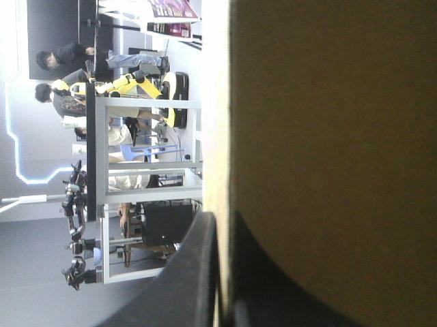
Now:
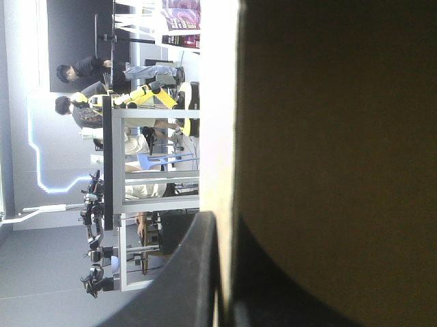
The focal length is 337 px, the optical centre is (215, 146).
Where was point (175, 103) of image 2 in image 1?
[159, 93]
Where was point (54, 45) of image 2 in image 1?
[34, 30]
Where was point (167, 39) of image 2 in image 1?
[152, 27]
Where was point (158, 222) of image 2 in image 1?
[142, 214]
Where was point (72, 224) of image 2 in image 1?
[53, 216]
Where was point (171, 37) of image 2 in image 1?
[157, 25]
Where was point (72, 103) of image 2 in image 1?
[52, 90]
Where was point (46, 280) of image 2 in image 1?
[25, 272]
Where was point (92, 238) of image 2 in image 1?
[74, 230]
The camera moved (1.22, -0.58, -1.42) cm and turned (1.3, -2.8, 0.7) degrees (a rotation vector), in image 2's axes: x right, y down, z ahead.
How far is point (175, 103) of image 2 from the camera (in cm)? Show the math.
Match in image 1: (159, 93)
Lens distortion: small
With the camera's turn undone = (159, 93) rotated by (-1.3, 2.8, -0.7) degrees = (175, 102)
Shift in y = 102 - 103 = -1 px, too small to triangulate
Depth by eye: about 372.0 cm
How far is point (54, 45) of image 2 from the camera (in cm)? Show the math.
Match in image 1: (34, 30)
Lens distortion: small
With the camera's turn undone = (34, 30) rotated by (-1.3, 2.8, -0.7) degrees = (55, 43)
Shift in y = 43 - 45 = -2 px, too small to triangulate
Depth by eye: about 427.3 cm
